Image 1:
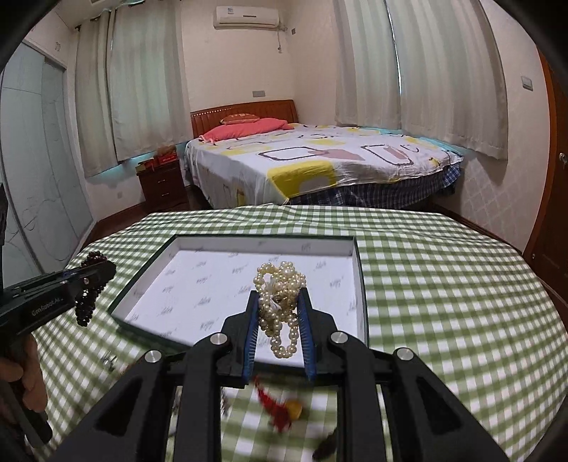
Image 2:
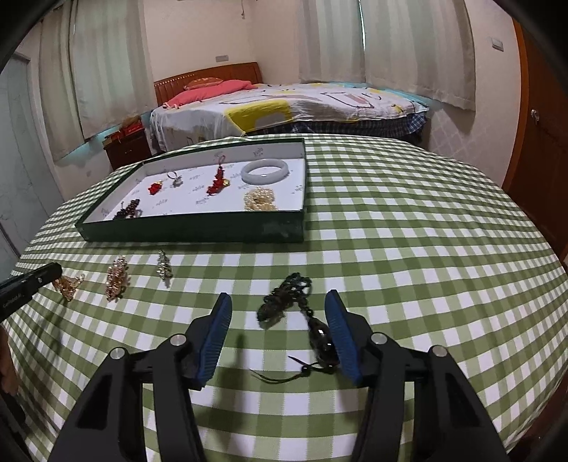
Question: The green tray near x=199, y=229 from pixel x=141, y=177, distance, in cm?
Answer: approximately 29 centimeters

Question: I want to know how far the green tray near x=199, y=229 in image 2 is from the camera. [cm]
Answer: approximately 20 centimeters

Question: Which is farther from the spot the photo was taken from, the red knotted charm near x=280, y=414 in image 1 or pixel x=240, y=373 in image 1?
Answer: the red knotted charm near x=280, y=414 in image 1

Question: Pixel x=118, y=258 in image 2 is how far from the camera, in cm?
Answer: approximately 19 centimeters

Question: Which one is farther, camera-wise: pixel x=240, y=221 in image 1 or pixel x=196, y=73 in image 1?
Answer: pixel x=196, y=73 in image 1

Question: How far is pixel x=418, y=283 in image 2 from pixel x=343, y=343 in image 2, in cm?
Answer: approximately 11 centimeters

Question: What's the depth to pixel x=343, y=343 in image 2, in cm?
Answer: approximately 8 centimeters

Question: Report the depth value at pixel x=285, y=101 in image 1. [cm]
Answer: approximately 244 centimeters

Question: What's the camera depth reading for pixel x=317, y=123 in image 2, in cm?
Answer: approximately 68 centimeters

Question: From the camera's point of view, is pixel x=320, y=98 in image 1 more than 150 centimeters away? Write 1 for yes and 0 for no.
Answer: 1

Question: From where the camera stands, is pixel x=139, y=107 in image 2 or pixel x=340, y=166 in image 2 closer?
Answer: pixel x=340, y=166 in image 2

